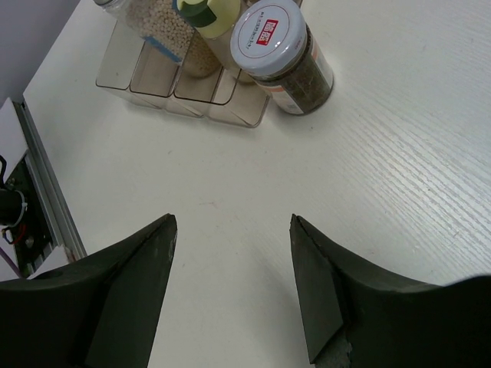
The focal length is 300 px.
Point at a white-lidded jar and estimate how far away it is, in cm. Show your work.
Pixel: (273, 45)
Endpoints: (250, 75), (314, 41)
Span in the image = sqrt((314 - 250)^2 + (75 - 41)^2) = 72 px
Actual span: about 5.8 cm
Distance from the camera = focal length * actual span / span in the image = 300 * 5.8 / 72 = 24.2 cm
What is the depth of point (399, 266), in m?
0.24
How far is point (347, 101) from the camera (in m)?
0.28
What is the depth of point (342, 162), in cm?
27.6
